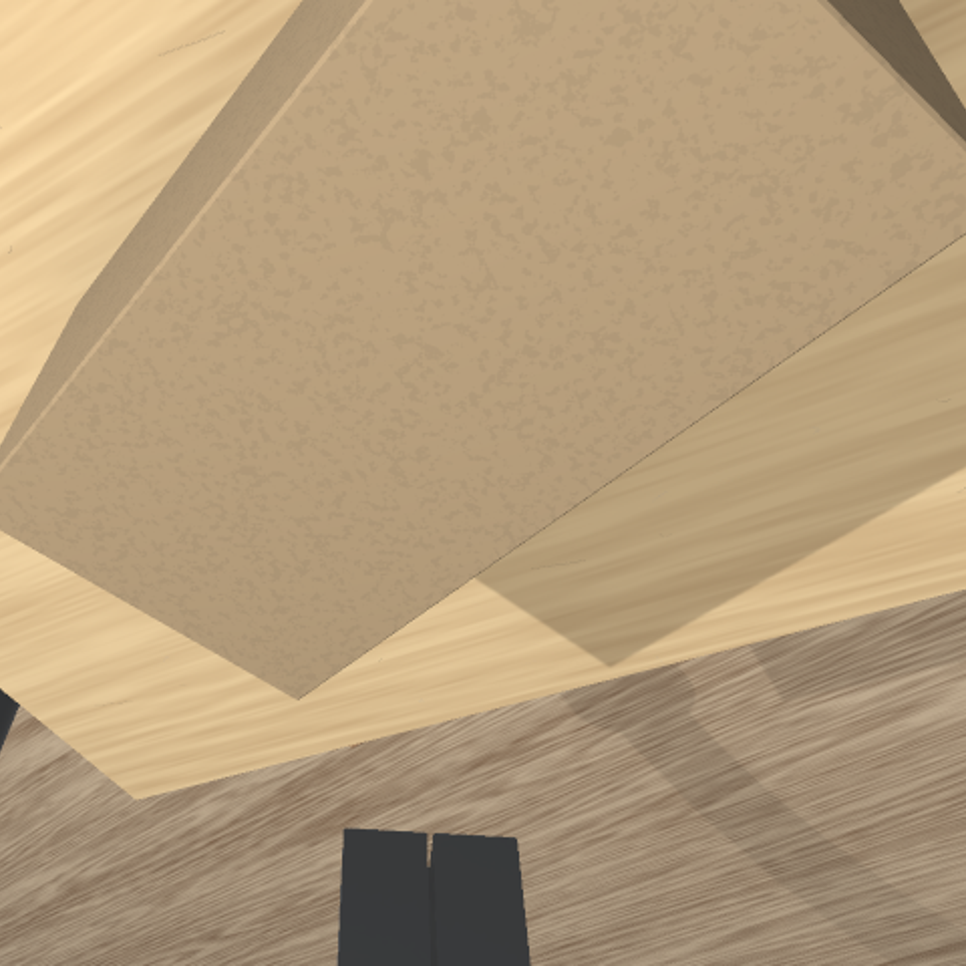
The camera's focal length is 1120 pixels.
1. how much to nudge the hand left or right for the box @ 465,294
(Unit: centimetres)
Roughly 0.9 cm to the right.
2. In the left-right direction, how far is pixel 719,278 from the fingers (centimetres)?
Just about 5.2 cm to the right.
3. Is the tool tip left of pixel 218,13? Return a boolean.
False
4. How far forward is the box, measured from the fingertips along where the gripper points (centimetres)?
The box: 11.2 cm.
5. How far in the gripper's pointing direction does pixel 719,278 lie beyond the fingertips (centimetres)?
Roughly 10.6 cm.
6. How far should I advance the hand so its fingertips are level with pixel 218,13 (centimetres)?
Estimated 20.4 cm.
